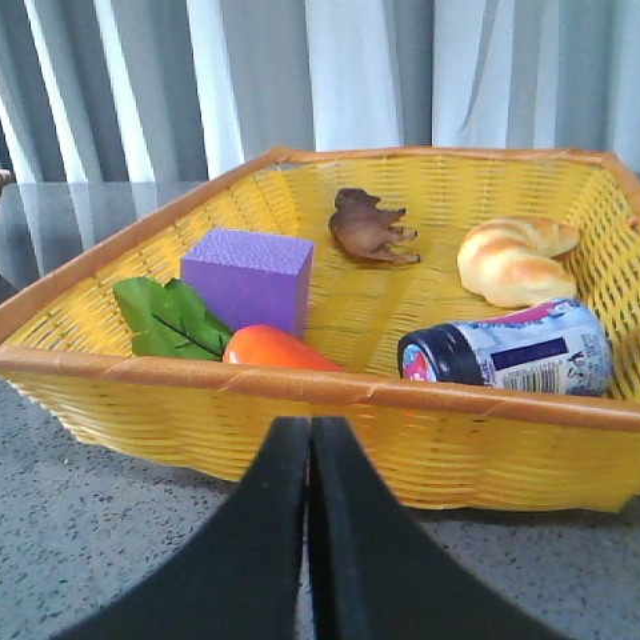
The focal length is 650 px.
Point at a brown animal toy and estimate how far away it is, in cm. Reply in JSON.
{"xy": [362, 227], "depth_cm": 49.5}
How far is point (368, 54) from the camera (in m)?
0.70
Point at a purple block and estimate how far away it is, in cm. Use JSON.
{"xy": [250, 276], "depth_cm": 33.1}
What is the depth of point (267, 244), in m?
0.37
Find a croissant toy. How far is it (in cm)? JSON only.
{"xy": [507, 266], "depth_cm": 40.1}
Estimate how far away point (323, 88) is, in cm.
74.2
